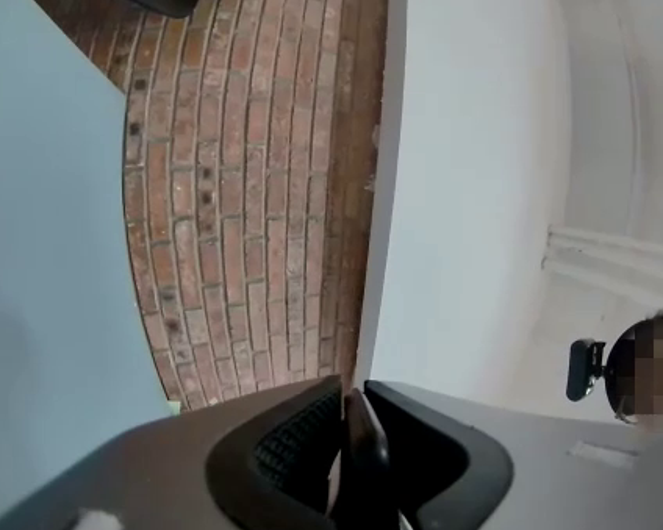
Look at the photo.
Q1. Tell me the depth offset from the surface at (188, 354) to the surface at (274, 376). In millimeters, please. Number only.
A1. 147

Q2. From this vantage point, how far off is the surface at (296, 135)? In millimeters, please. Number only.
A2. 592

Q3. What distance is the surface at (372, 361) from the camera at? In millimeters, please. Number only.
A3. 749

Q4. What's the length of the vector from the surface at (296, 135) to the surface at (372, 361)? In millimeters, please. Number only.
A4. 733

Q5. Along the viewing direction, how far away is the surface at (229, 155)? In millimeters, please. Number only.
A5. 540

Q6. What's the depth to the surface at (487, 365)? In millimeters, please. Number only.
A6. 1199

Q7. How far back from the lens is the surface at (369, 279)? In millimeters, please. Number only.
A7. 741

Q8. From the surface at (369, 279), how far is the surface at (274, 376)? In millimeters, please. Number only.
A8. 472

